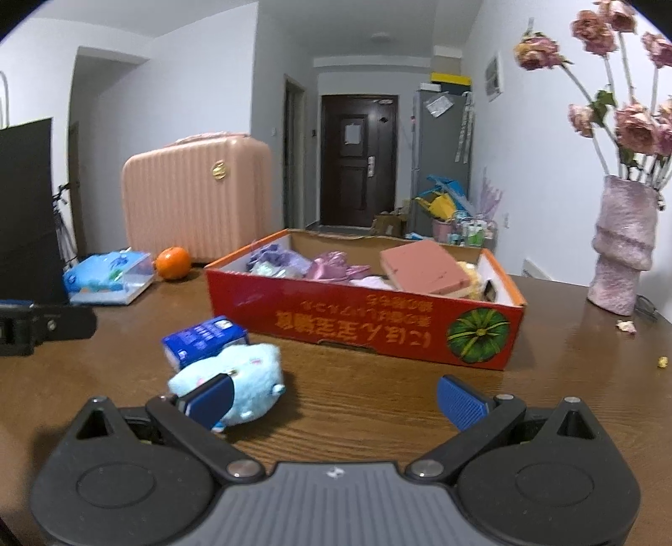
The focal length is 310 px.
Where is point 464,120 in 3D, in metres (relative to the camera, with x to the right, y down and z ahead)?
(1.190, -1.712, 2.384)

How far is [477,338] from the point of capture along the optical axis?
0.26 metres

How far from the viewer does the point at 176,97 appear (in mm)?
2300

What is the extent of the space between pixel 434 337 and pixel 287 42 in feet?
12.76

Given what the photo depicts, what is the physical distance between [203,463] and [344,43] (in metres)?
4.50

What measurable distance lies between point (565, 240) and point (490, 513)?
124.6 cm

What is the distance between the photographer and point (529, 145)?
1.20m

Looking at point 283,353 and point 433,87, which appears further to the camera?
point 433,87

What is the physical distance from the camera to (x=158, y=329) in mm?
333

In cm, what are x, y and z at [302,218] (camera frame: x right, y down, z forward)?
(-44.9, -109.7, 393.2)

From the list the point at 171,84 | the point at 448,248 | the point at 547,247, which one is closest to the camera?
the point at 448,248

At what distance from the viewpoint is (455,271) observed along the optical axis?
1.031 feet

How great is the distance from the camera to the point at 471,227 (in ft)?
5.76

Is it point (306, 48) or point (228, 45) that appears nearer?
point (228, 45)

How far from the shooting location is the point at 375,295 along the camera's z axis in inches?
10.76

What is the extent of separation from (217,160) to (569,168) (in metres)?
1.18

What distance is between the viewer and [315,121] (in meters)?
4.07

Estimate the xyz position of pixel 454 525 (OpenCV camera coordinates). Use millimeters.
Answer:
(19, 37, 39)

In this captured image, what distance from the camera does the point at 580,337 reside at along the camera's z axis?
326 millimetres

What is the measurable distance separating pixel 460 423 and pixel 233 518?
9.3 centimetres

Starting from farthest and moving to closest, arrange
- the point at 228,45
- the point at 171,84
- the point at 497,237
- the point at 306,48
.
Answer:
the point at 306,48 → the point at 171,84 → the point at 228,45 → the point at 497,237

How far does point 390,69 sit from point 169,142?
10.613 feet

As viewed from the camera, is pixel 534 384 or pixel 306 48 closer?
pixel 534 384
